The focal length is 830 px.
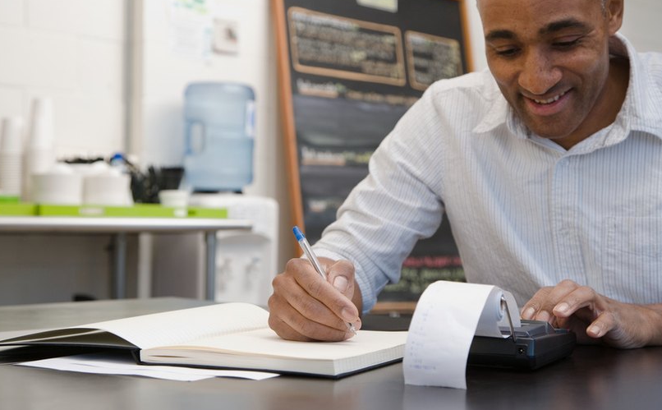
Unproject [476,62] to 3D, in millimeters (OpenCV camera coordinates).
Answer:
(773, -754, 4385)

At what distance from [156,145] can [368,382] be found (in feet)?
8.83

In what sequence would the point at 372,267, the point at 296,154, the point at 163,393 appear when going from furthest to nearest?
1. the point at 296,154
2. the point at 372,267
3. the point at 163,393

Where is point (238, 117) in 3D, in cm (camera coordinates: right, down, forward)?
(-37, -35, 327)

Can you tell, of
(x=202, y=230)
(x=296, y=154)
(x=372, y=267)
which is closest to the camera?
(x=372, y=267)

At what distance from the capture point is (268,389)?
0.67 metres

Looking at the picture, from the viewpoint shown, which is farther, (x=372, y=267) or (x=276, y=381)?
(x=372, y=267)

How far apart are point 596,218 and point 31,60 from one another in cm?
235

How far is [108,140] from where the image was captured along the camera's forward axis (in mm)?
3237

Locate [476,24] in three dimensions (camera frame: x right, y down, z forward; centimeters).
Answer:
(77, -96, 439)

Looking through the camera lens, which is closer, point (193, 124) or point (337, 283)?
point (337, 283)

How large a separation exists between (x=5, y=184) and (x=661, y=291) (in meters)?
2.13

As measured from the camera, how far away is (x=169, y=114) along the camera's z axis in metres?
3.29

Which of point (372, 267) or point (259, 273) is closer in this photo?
point (372, 267)

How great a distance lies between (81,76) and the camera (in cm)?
316

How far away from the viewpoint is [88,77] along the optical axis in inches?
125

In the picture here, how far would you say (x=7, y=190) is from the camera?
107 inches

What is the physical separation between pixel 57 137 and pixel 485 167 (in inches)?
82.4

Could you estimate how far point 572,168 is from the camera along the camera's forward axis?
1.34m

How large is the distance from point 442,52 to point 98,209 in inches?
88.4

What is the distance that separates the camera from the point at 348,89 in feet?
12.4

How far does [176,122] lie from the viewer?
3.30 metres

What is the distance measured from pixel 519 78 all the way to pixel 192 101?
2.22 m
